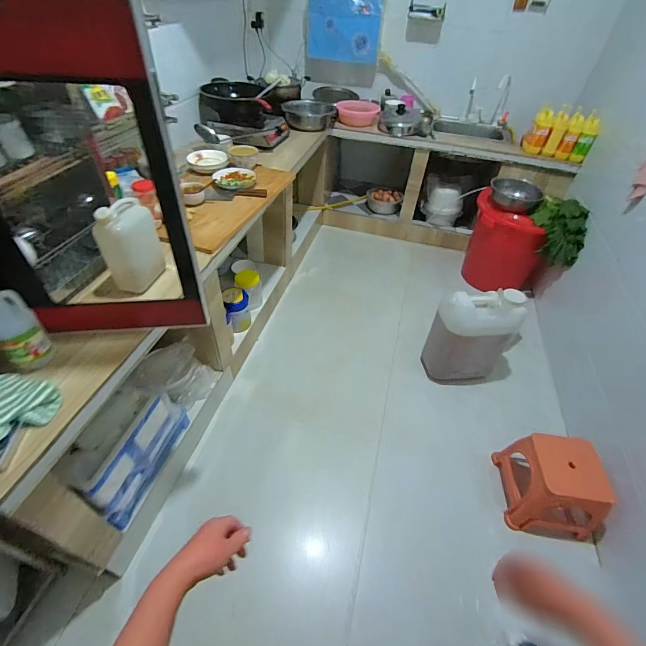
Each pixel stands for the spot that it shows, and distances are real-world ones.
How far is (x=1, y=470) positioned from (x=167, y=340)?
0.661 metres

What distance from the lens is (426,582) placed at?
3.497 ft

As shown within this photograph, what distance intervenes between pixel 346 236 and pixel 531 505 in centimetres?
166.1

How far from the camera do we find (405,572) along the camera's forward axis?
108.9 cm

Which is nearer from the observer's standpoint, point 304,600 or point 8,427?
point 8,427

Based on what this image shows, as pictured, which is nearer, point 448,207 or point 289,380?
point 289,380

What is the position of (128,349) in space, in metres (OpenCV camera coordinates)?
(-0.465, 0.064, 0.851)

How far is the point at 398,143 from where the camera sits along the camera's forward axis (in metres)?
2.108

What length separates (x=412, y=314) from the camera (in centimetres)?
225.8

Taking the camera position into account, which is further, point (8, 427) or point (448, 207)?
point (448, 207)

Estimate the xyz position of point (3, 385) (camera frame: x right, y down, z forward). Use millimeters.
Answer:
(-646, 125, 719)

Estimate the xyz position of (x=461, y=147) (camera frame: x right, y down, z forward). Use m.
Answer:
(0.791, -1.002, 2.027)

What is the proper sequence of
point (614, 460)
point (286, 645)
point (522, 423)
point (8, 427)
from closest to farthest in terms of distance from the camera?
point (8, 427), point (286, 645), point (614, 460), point (522, 423)

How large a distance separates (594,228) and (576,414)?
0.865 m

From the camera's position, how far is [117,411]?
3.433 feet

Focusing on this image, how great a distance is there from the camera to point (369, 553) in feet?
3.719

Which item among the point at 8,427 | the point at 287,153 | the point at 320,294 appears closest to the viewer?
the point at 8,427

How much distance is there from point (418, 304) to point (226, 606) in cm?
178.6

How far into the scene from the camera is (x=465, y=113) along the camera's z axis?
225.5cm

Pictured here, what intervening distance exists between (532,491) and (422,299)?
1307 millimetres

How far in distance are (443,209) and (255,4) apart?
1.587 metres

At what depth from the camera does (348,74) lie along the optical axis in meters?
2.255

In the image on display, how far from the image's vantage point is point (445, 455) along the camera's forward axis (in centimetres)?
139.9
